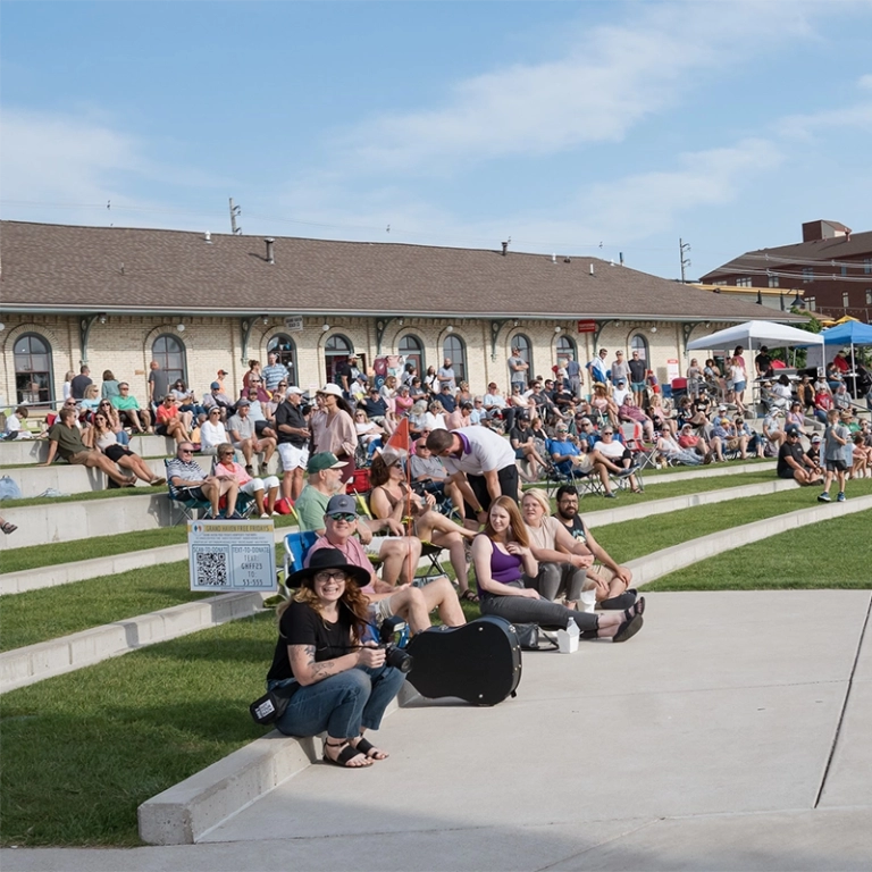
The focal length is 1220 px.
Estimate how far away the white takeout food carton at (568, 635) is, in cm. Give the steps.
Edge pixels: (570, 617), (568, 653)
Real size: about 26.6 cm
Size in pixels = sqrt((570 - 568)^2 + (653 - 617)^2) = 36 px
Depth = focal length * real size / size in pixels = 1220 * 26.6 / 36 = 901.4 cm
